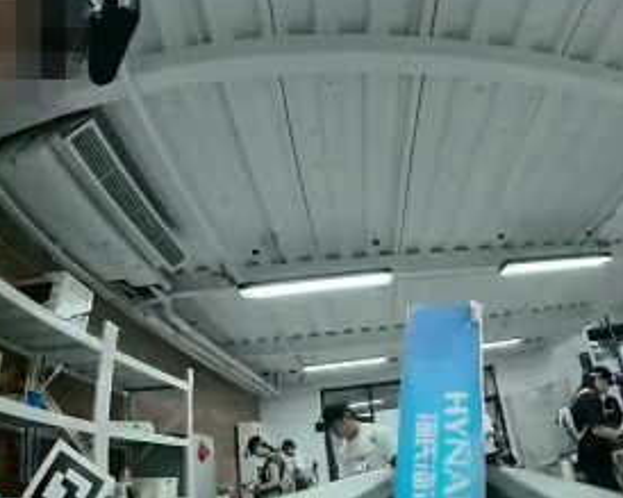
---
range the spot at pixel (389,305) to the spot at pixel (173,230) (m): 2.40
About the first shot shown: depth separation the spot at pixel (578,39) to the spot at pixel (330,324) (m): 3.04
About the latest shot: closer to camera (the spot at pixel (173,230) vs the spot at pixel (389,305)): spot at pixel (173,230)
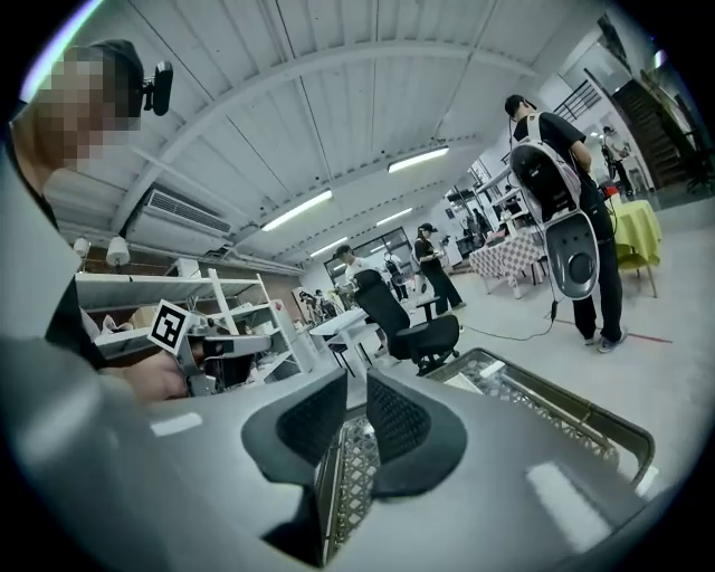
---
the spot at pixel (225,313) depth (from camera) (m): 1.56
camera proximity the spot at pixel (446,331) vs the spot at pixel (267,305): spot at pixel (446,331)
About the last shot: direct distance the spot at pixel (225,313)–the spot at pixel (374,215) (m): 4.06
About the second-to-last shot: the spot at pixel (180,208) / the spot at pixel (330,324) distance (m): 2.42
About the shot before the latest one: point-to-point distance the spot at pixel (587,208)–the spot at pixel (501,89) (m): 1.62
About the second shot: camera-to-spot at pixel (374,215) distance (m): 4.36
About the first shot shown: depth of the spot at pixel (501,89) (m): 1.65
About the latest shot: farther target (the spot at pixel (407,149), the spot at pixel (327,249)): spot at pixel (327,249)
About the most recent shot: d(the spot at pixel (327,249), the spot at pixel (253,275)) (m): 2.06
